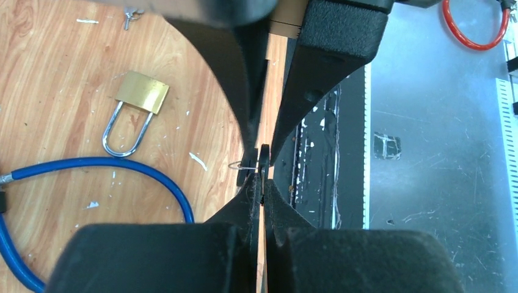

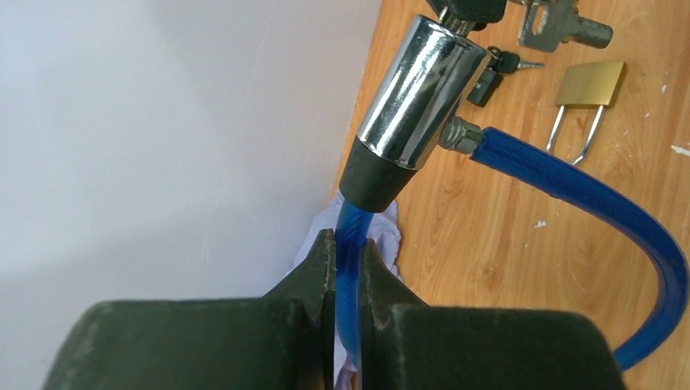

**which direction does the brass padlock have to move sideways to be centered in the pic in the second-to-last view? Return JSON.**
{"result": "right"}

